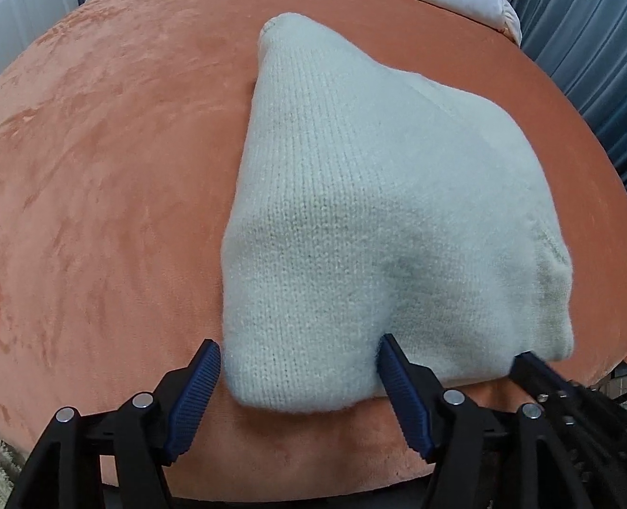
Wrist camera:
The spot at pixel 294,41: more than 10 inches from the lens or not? no
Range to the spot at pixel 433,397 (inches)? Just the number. 3.0
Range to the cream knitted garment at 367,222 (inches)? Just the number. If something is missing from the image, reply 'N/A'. 4.1
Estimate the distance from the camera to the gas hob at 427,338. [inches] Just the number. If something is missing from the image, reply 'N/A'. N/A
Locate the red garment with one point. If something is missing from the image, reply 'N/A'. N/A
